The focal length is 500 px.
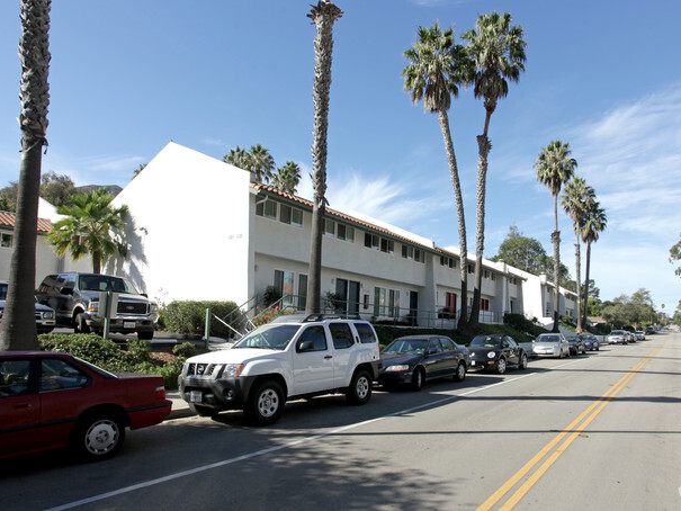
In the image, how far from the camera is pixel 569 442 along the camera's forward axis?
7.59 meters

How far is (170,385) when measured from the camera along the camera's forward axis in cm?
1141

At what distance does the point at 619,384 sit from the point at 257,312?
12957mm

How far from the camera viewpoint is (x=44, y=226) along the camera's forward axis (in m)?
27.6

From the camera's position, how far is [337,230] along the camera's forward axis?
992 inches

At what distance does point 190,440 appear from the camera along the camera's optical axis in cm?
751

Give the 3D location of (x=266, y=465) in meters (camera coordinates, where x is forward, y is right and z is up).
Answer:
(6.17, -0.91, -2.59)

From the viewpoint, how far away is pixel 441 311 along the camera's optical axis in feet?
116

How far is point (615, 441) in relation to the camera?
7.75 meters

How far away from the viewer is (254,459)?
643cm

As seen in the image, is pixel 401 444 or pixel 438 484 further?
pixel 401 444

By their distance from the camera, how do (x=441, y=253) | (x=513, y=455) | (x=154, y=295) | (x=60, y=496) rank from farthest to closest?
1. (x=441, y=253)
2. (x=154, y=295)
3. (x=513, y=455)
4. (x=60, y=496)

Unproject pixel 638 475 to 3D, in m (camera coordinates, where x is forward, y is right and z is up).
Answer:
(6.00, 3.60, -2.66)

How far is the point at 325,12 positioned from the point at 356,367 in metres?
11.8

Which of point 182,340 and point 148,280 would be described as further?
point 148,280

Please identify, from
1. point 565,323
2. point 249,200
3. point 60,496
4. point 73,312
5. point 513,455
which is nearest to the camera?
point 60,496

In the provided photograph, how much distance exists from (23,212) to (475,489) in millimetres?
9763

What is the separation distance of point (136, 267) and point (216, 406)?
1854 cm

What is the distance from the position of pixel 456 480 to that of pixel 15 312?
9070 mm

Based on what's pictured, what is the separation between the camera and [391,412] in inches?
390

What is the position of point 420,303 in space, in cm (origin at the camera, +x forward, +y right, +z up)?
(3401, 545, -326)

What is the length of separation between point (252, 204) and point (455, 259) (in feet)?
73.7
